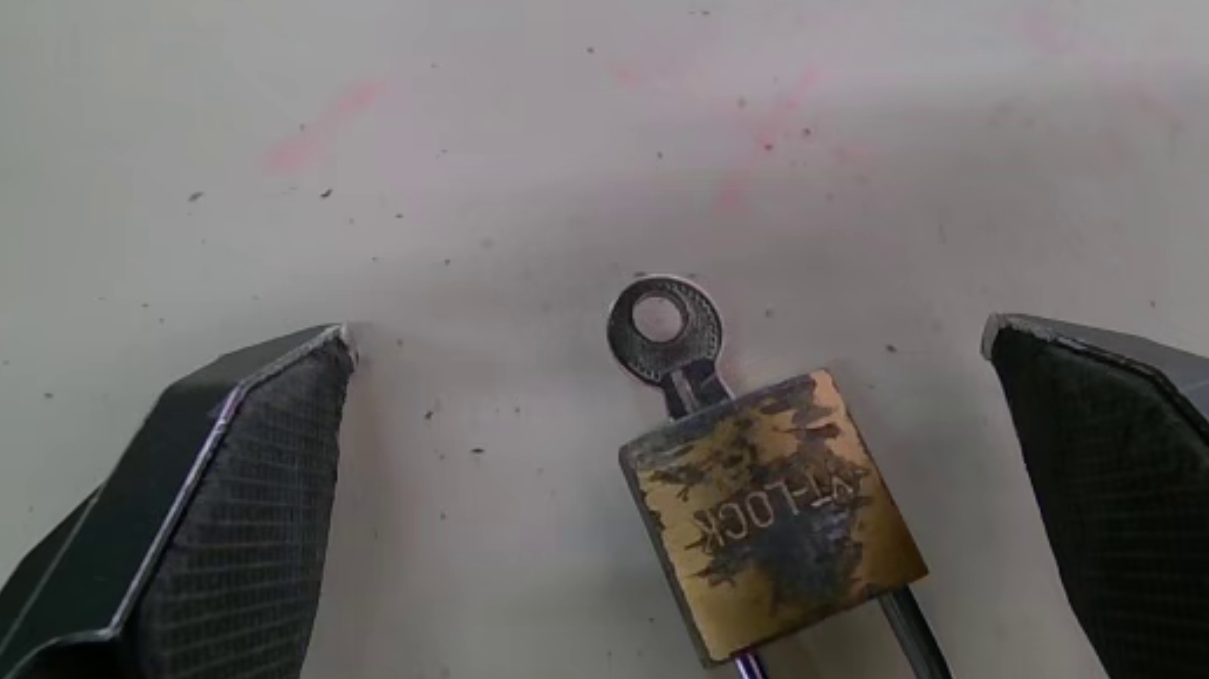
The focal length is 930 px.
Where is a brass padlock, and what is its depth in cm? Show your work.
Pixel: (769, 511)
Endpoints: (674, 588), (890, 497)
Size in pixels = sqrt((890 - 674)^2 + (588 - 497)^2) = 234 px
Real size ≈ 2.3 cm
Depth = focal length * real size / size in pixels = 930 * 2.3 / 234 = 9.1 cm
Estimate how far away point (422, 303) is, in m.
0.112
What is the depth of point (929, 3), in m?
0.133
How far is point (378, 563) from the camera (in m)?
0.100
